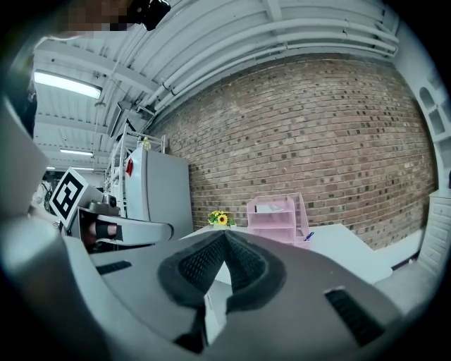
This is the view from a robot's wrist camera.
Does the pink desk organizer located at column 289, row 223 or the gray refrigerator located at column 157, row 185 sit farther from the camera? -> gray refrigerator
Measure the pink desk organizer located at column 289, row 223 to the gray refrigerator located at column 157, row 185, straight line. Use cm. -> 97
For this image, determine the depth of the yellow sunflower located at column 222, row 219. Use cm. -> 90
